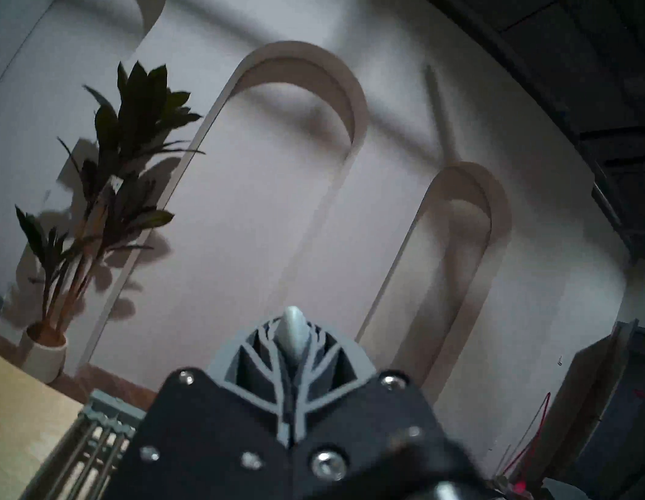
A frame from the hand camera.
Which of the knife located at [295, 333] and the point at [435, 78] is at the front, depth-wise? The knife located at [295, 333]
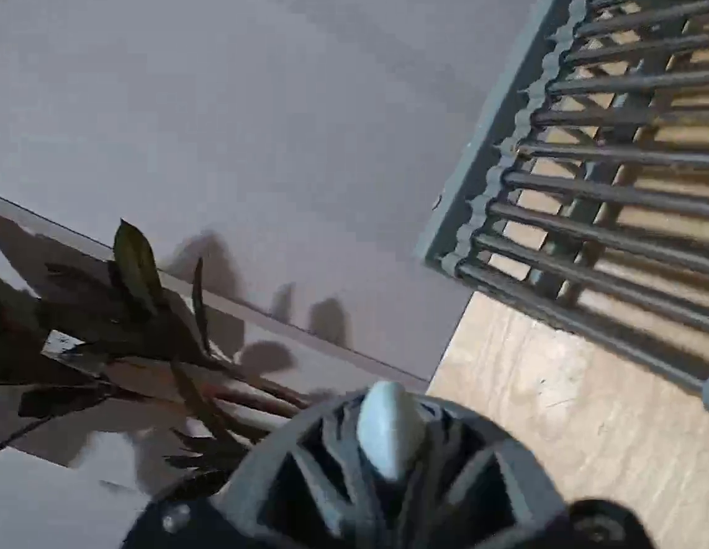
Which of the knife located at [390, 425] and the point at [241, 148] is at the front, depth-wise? The knife located at [390, 425]
